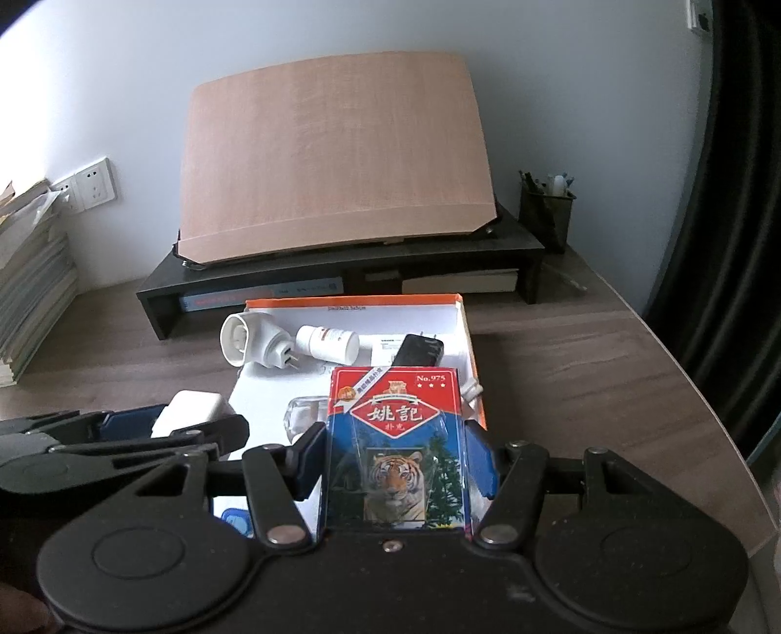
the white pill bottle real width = 3 centimetres.
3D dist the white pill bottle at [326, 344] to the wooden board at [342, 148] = 23 centimetres.
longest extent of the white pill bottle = 6 centimetres.
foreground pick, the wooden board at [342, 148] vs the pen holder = The wooden board.
